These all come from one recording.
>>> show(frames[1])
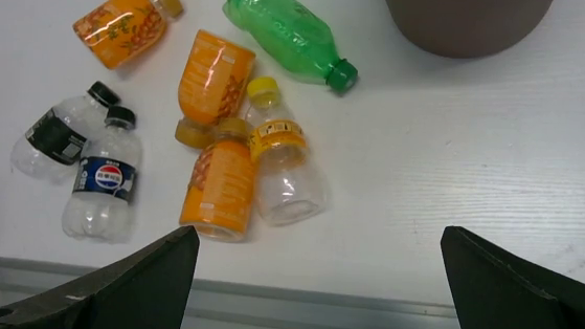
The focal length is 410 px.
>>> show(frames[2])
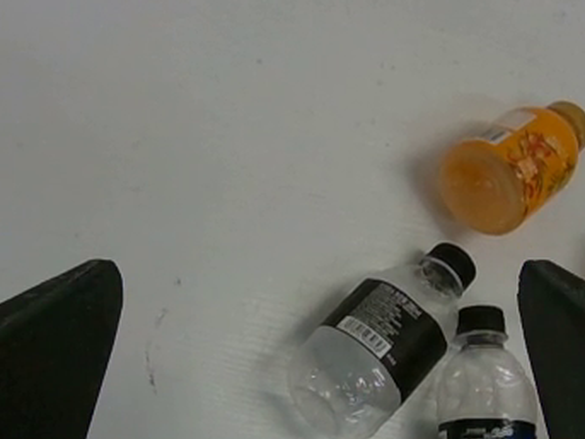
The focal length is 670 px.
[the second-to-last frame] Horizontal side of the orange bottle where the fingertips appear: right
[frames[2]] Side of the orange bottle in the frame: right.
